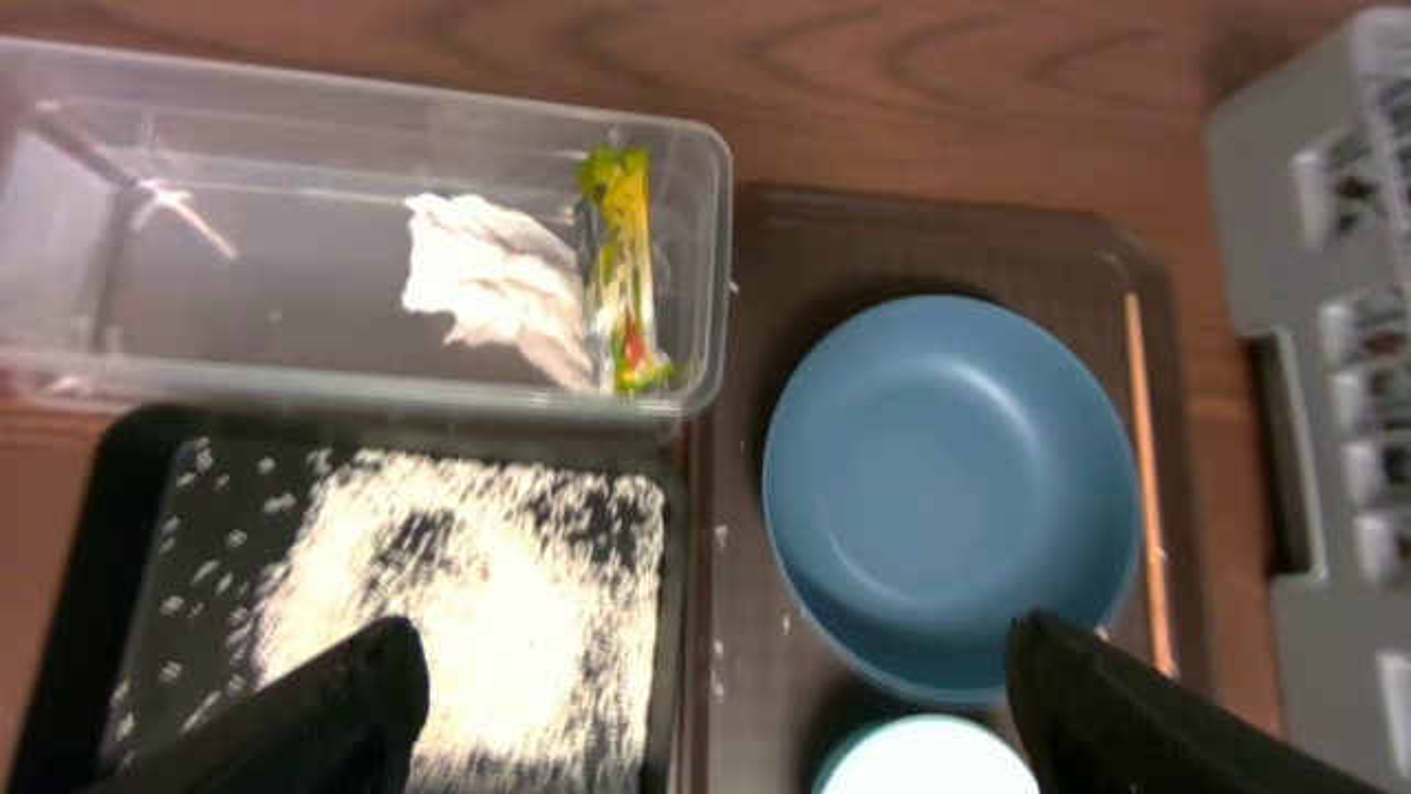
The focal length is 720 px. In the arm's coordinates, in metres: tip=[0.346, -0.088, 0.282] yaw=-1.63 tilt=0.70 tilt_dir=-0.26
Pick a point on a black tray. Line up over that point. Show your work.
Black tray: pixel (111, 594)
Spot straight below the gripper: (617, 583)
Offset right in the image ≈ -0.229 m
Offset up in the image ≈ -0.007 m
Image right, in the arm's axes = (cos(yaw), sin(yaw)) = (cos(-1.63), sin(-1.63)) = (-0.059, -0.998)
Image up, in the arm's axes = (-sin(yaw), cos(yaw)) = (0.998, -0.059)
Move = offset right × image right + offset up × image up = -0.229 × (-0.059, -0.998) + (-0.007) × (0.998, -0.059) = (0.007, 0.229) m
Target = tip + move = (0.346, -0.088) + (0.007, 0.229) = (0.353, 0.141) m
Length of the move = √(0.007² + 0.229²) = 0.229 m
Already lined up (within 0.02 m)? 0.229 ≥ 0.02, so no
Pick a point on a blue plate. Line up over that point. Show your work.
Blue plate: pixel (953, 510)
Spot straight below the gripper: (617, 583)
Offset right in the image ≈ 0.186 m
Offset up in the image ≈ 0.041 m
Image right, in the arm's axes = (cos(yaw), sin(yaw)) = (cos(-1.63), sin(-1.63)) = (-0.059, -0.998)
Image up, in the arm's axes = (-sin(yaw), cos(yaw)) = (0.998, -0.059)
Move = offset right × image right + offset up × image up = 0.186 × (-0.059, -0.998) + 0.041 × (0.998, -0.059) = (0.030, -0.188) m
Target = tip + move = (0.346, -0.088) + (0.030, -0.188) = (0.376, -0.276) m
Length of the move = √(0.030² + (-0.188)²) = 0.190 m
Already lined up (within 0.02 m)? 0.190 ≥ 0.02, so no
